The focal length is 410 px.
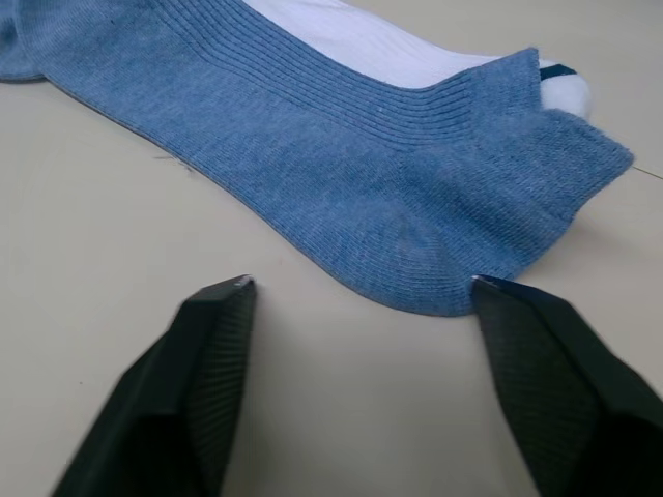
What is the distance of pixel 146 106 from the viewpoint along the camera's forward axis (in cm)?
13.3

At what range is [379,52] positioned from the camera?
0.167 meters

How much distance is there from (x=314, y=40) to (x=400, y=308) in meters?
0.125

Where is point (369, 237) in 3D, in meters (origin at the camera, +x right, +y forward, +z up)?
(0.010, 0.105, 0.002)

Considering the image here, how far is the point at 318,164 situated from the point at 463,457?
0.081 meters

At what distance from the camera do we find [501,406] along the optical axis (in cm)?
8.5

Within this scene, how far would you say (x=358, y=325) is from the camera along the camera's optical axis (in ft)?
0.322

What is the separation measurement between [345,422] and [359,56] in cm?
14.0

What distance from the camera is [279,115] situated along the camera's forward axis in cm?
12.9

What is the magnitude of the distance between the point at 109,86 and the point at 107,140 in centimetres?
2.4

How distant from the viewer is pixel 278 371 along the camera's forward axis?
0.090m

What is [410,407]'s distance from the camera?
0.087 meters

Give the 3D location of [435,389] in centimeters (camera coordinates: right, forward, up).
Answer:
(2.3, 9.0, -3.2)

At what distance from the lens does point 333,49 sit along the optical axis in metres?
0.167

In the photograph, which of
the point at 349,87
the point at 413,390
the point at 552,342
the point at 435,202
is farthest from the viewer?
the point at 349,87

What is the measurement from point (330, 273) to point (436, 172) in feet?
0.130

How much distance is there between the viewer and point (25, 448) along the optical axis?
0.250 ft

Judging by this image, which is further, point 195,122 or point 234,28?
point 234,28

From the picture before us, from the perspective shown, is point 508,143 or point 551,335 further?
point 508,143

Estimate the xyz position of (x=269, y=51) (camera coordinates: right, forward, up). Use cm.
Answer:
(-2.2, 14.8, 7.2)

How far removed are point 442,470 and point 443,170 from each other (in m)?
0.072

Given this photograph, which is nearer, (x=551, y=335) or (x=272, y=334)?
(x=551, y=335)

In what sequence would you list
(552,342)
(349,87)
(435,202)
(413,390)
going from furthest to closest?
(349,87) > (435,202) > (413,390) > (552,342)
